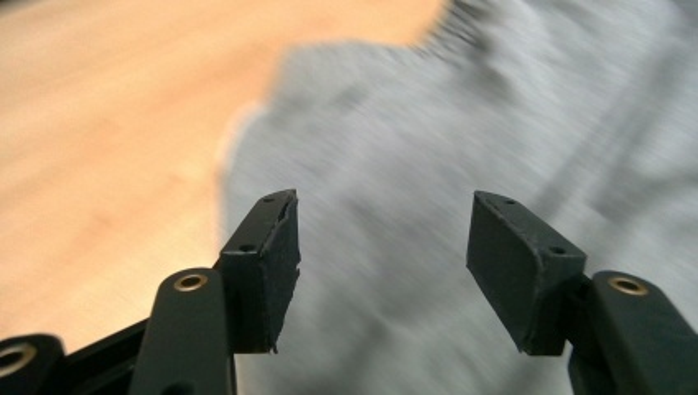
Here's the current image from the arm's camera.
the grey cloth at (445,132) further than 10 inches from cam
Nope.
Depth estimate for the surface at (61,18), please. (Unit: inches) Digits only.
10.7
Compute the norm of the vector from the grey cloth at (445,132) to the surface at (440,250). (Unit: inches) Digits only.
2.8
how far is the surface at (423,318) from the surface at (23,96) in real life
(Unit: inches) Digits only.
11.2
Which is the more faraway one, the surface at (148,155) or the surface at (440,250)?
surface at (148,155)
